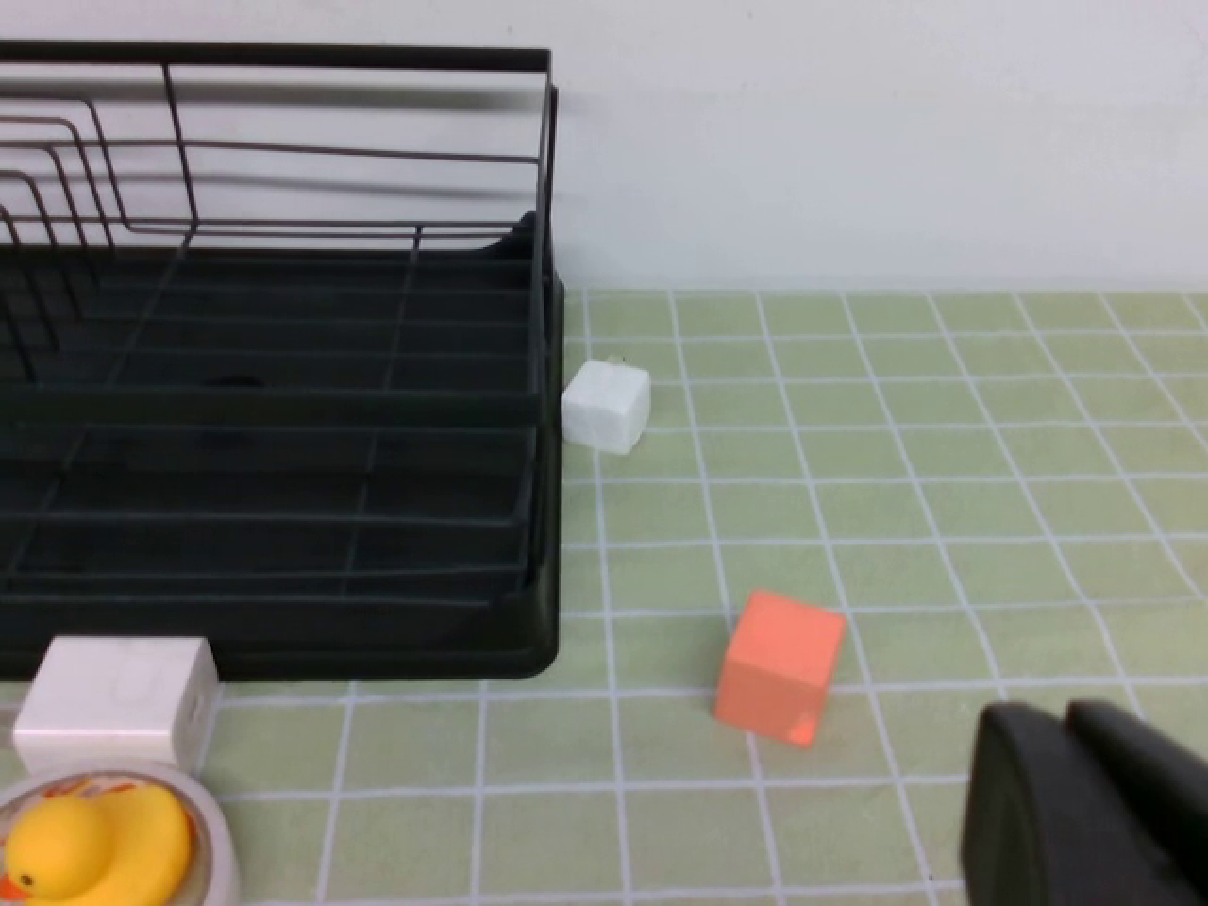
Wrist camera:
- The orange cube @ (780, 663) width? Use a full sentence.
- A grasp on the orange cube @ (780, 663) requires a jaw opening of about 0.035 metres.
- Which is more close to camera, the orange cube @ (780, 663) or the white cube @ (606, 404)? Use a full sentence.
- Looking at the orange cube @ (780, 663) and the white cube @ (606, 404), the camera sits closer to the orange cube.
